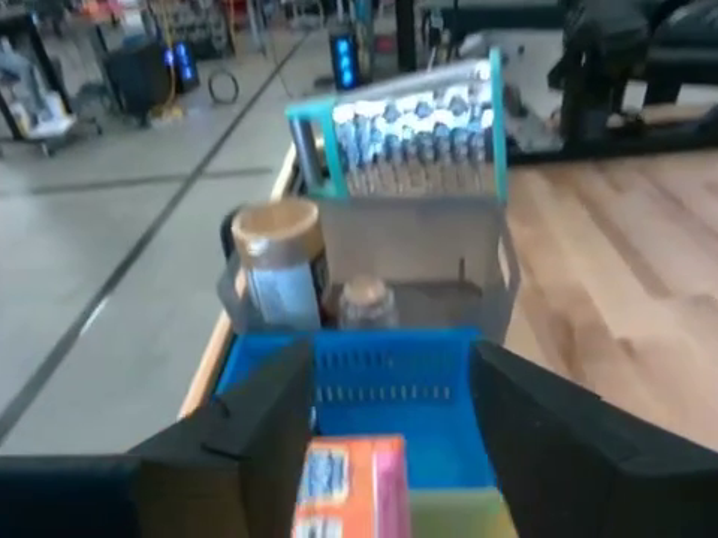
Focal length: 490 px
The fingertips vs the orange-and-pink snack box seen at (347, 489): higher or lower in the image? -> Higher.
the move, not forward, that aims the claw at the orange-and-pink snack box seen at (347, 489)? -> 1.0 centimetres left, 5.4 centimetres down.
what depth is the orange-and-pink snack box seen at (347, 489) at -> 14.3 centimetres.
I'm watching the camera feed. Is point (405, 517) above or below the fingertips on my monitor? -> Below.
